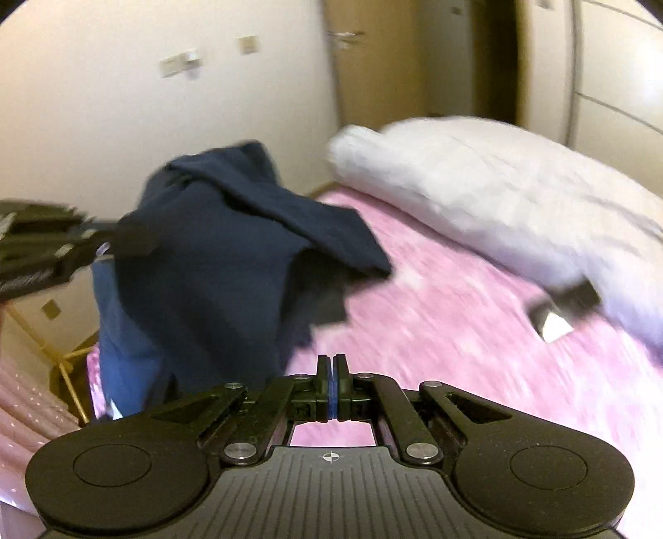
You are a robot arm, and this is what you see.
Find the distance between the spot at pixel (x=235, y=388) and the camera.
Approx. 9.0cm
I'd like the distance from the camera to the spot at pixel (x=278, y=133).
Approx. 150.2cm
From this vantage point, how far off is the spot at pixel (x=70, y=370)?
Approx. 107.3cm
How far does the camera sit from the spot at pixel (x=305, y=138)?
Approx. 162.4cm
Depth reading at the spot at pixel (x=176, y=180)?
Approx. 40.7cm
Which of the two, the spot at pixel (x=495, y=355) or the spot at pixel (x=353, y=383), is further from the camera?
The spot at pixel (x=495, y=355)
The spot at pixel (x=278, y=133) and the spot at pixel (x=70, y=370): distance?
Approx. 164.0cm
